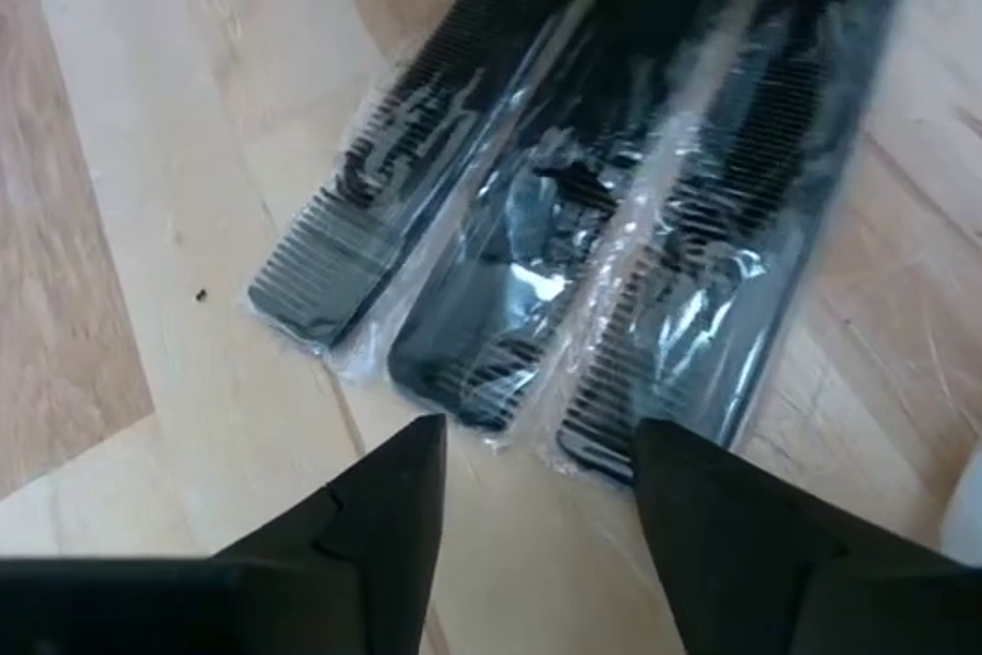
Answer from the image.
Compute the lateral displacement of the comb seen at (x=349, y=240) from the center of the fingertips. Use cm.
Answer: Maybe 4.2 cm left.
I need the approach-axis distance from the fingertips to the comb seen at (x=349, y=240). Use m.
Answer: Roughly 0.041 m ahead of the tips.
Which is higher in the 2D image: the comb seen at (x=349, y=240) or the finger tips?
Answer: The comb seen at (x=349, y=240) is higher in the 2D image.
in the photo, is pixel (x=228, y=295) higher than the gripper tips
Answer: Yes.
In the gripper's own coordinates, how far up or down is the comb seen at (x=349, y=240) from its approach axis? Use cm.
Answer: It's 2.7 cm up.
